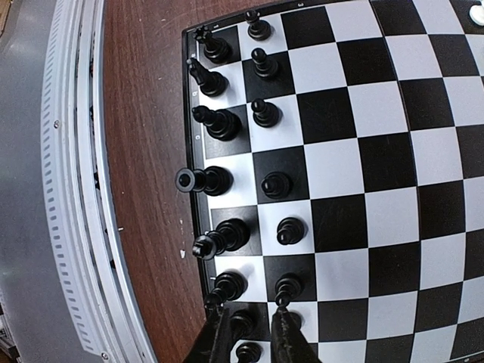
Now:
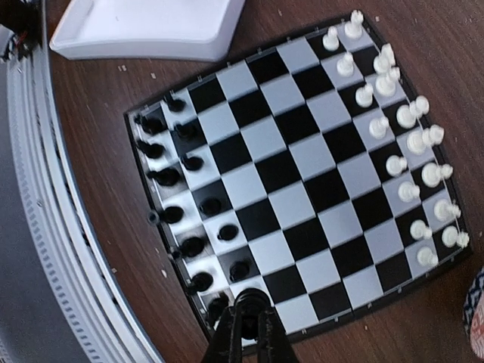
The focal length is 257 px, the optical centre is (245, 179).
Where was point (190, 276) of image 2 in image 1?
[217, 273]
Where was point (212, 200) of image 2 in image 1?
[281, 177]
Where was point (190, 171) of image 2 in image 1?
[260, 126]
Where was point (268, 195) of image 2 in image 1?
[365, 192]
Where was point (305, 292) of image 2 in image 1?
[364, 337]
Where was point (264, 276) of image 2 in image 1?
[320, 303]
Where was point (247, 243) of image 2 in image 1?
[313, 252]
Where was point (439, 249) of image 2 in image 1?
out of view
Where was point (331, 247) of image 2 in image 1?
[420, 289]
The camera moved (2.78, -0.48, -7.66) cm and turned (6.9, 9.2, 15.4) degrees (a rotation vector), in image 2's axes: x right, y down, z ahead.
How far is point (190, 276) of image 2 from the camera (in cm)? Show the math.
Same point in image 1: (217, 273)
Lens distortion: too large to triangulate
Depth ≈ 22.5 cm
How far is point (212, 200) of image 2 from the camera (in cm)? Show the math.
Same point in image 1: (281, 177)
Lens distortion: small
Without the rotation = (281, 177) rotated by (-6.9, -9.2, -15.4) degrees = (242, 204)
Disparity in x = 242 − 212 = 30 px
Pixels from centre = 242 − 245 = -3 px
Depth = (focal length × move right − pixels from centre × move ahead) / disparity = (257 × 2.78 − (-3) × (-7.66)) / 30 = (714.46 − 22.98) / 30 = 691.48 / 30 = 23.0 cm
